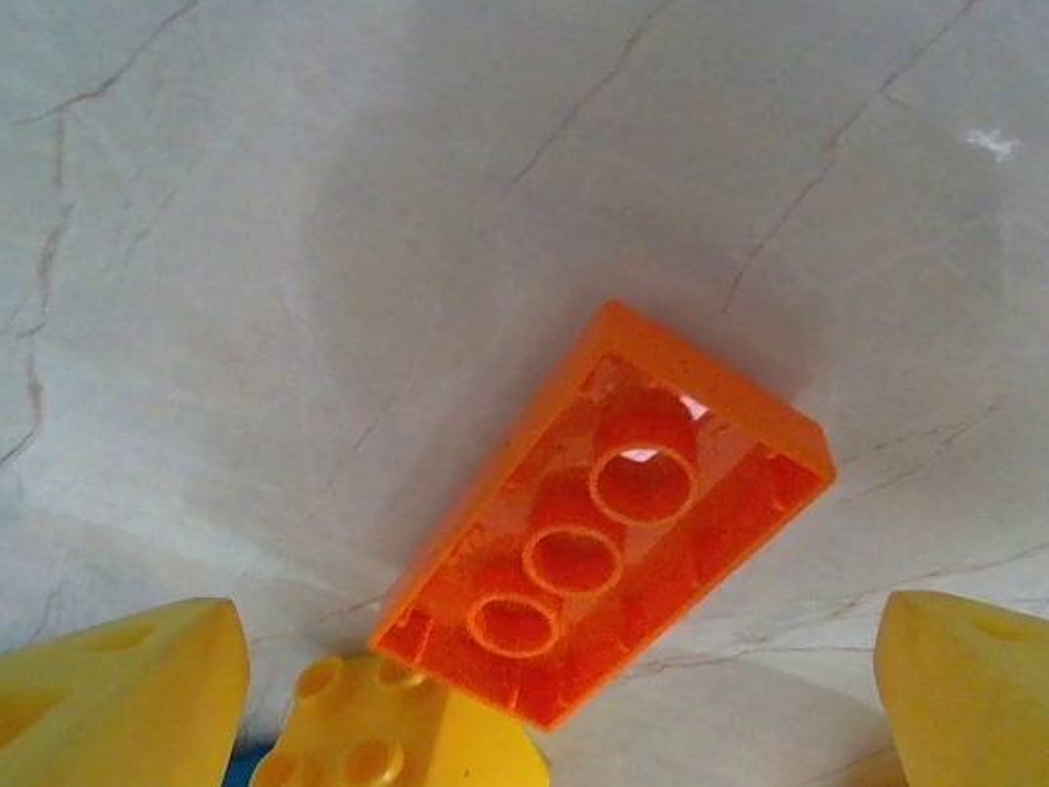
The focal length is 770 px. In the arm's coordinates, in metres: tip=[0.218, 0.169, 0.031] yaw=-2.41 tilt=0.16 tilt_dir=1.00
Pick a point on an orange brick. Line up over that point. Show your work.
Orange brick: pixel (604, 518)
Spot straight below the gripper: (567, 578)
Gap right in the image ≈ 0.004 m
Gap up in the image ≈ 0.009 m
Image right, in the arm's axes = (cos(yaw), sin(yaw)) = (cos(-2.41), sin(-2.41)) = (-0.744, -0.668)
Image up, in the arm's axes = (-sin(yaw), cos(yaw)) = (0.668, -0.744)
Move = gap right × image right + gap up × image up = 0.004 × (-0.744, -0.668) + 0.009 × (0.668, -0.744) = (0.003, -0.009) m
Target = tip + move = (0.218, 0.169) + (0.003, -0.009) = (0.221, 0.160) m
Length of the move = √(0.003² + (-0.009)²) = 0.009 m
Already lined up (within 0.02 m)? 0.009 < 0.02, so yes
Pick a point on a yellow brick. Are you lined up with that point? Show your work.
Yellow brick: pixel (389, 762)
Spot straight below the gripper: (567, 578)
Gap right in the image ≈ -0.024 m
Gap up in the image ≈ -0.027 m
Image right, in the arm's axes = (cos(yaw), sin(yaw)) = (cos(-2.41), sin(-2.41)) = (-0.744, -0.668)
Image up, in the arm's axes = (-sin(yaw), cos(yaw)) = (0.668, -0.744)
Move = gap right × image right + gap up × image up = -0.024 × (-0.744, -0.668) + (-0.027) × (0.668, -0.744) = (0.000, 0.036) m
Target = tip + move = (0.218, 0.169) + (0.000, 0.036) = (0.218, 0.205) m
Length of the move = √(0.000² + 0.036²) = 0.036 m
Lined up (within 0.02 m)? 0.036 ≥ 0.02, so no
